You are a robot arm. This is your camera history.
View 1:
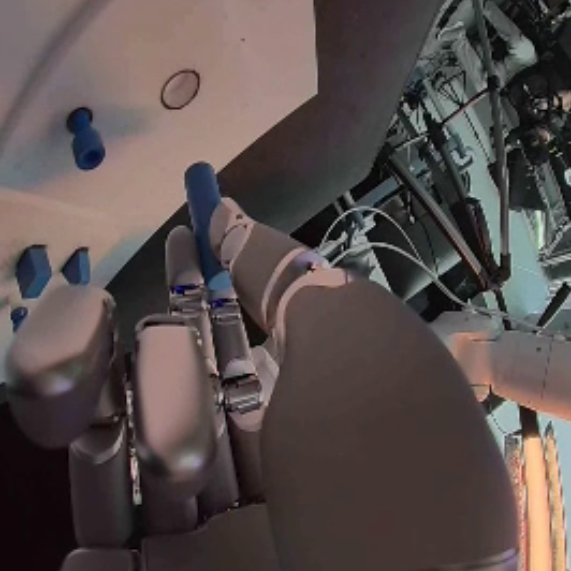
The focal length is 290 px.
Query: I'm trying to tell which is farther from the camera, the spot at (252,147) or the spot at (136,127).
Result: spot at (252,147)
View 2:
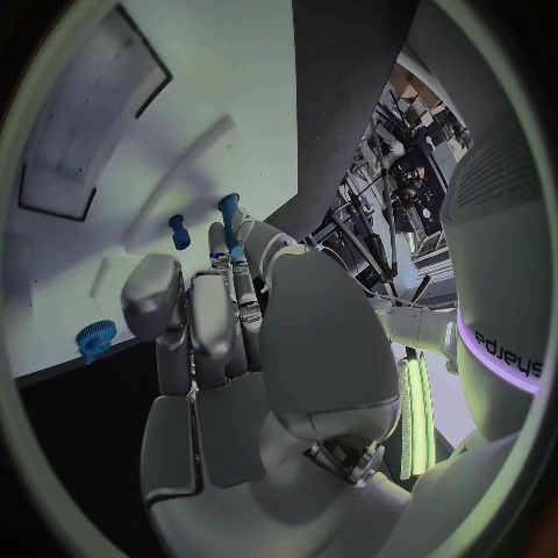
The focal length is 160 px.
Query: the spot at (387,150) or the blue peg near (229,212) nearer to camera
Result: blue peg near (229,212)
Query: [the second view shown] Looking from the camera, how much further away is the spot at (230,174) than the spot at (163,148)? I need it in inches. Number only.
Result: 2.0
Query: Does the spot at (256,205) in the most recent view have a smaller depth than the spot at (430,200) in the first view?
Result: Yes
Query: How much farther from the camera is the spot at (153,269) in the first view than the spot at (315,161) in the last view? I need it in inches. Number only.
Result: 5.3
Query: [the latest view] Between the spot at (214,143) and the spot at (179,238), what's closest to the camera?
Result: spot at (214,143)
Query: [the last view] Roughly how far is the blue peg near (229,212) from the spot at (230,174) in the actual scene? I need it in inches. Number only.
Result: 1.0
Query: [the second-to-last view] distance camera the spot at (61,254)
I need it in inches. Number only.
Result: 6.4
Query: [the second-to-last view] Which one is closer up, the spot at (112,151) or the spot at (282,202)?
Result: spot at (112,151)
